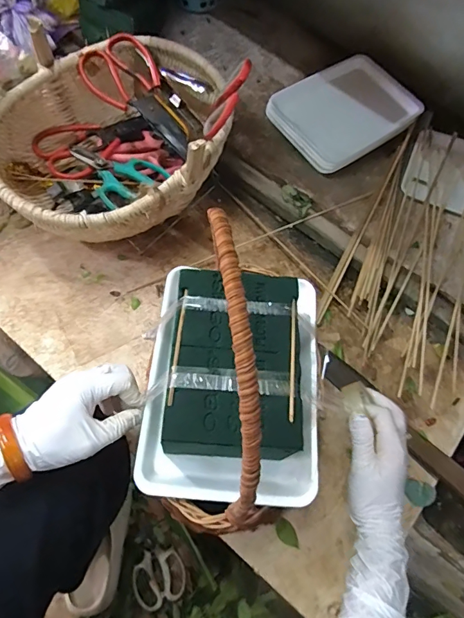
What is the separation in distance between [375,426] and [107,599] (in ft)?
1.99

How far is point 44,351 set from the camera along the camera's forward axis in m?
0.56

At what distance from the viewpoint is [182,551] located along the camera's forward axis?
82.2cm

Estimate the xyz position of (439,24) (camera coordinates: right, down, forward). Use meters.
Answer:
(0.361, -0.495, 0.726)

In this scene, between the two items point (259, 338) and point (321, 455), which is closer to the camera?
point (259, 338)

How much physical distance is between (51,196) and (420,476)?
2.088 feet

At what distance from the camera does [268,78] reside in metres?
0.77

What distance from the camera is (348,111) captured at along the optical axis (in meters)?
0.71

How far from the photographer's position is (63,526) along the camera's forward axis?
456 millimetres

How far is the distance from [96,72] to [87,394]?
508mm

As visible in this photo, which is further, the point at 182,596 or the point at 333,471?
the point at 182,596

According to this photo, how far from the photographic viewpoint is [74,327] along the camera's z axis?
0.57 m

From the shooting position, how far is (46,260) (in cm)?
61.2

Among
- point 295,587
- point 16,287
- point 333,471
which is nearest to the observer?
point 295,587

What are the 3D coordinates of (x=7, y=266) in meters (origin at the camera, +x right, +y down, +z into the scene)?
(-0.326, -0.062, 0.606)

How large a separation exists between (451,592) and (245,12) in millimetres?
1127

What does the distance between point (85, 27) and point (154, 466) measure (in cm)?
74.2

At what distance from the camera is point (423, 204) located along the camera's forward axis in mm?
670

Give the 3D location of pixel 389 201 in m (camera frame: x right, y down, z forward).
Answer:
(0.256, -0.175, 0.679)

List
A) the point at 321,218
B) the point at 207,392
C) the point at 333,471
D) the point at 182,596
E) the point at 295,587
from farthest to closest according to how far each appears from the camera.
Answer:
the point at 182,596 → the point at 321,218 → the point at 333,471 → the point at 295,587 → the point at 207,392

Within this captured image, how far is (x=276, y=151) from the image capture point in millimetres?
716

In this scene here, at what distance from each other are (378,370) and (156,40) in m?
0.59

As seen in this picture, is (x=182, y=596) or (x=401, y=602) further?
(x=182, y=596)
